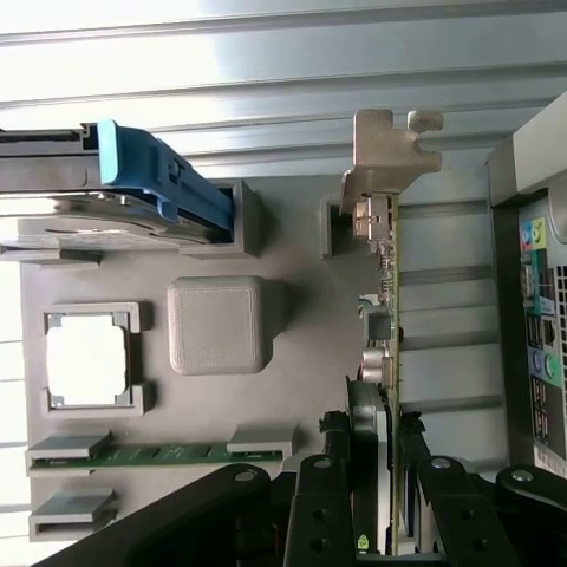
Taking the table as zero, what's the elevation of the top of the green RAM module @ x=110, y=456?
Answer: It reaches 1.1 inches.
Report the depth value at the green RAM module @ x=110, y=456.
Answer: 10.1 inches, roughly.
